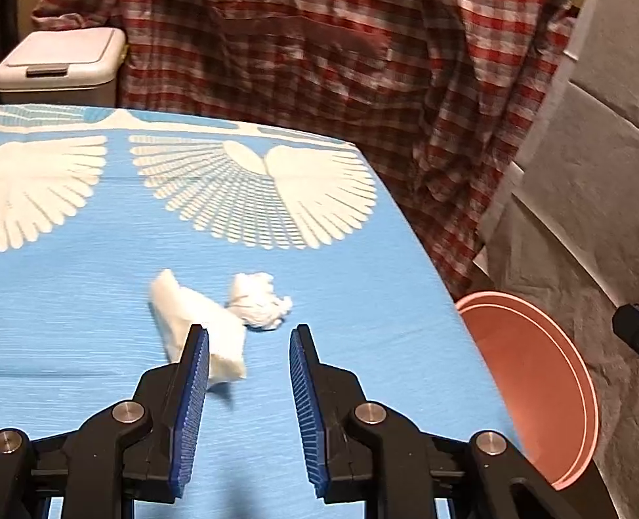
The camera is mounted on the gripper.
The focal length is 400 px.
Input: Tell me how far into the scene the spot at pixel <275, 497> sits, measured from the camera.
Output: 20.1cm from the camera.
Input: Checking: how far is the blue cloth-covered board located at <41, 333> from my camera right now?
Output: The camera is 21.5cm from the blue cloth-covered board located at <41, 333>.
Input: How much farther off is the spot at pixel <407, 138> than the crumpled white tissue located at <259, 302>?
Output: The spot at pixel <407, 138> sits 40.8cm further back.
Input: dist the crumpled white tissue located at <259, 302> to the blue cloth-covered board located at <41, 333>?
Output: About 15.1cm apart.
